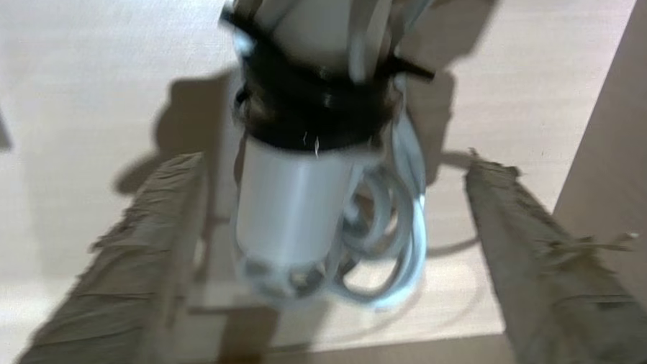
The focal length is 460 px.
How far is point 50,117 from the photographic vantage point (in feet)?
0.610

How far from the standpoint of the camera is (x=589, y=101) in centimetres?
22.8

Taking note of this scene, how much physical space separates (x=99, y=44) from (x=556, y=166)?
0.726ft

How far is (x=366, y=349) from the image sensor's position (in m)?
0.285

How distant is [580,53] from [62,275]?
26.7 centimetres

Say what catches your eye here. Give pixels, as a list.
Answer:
- black strap [317,105]

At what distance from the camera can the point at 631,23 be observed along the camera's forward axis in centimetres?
20.8

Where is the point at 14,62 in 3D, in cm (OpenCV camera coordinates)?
(-11.9, -4.6, 17.3)

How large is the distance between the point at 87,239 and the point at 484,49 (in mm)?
201

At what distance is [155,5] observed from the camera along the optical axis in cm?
17.3

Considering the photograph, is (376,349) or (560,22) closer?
(560,22)

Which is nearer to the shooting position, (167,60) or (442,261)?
(167,60)

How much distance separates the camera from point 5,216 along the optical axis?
0.203 m

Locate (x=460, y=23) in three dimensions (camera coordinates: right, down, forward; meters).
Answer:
(0.056, -0.065, 0.196)

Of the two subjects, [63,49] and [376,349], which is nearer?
[63,49]

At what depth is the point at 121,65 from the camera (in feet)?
0.595

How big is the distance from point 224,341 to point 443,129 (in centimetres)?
17.0

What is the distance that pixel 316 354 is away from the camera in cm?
28.1
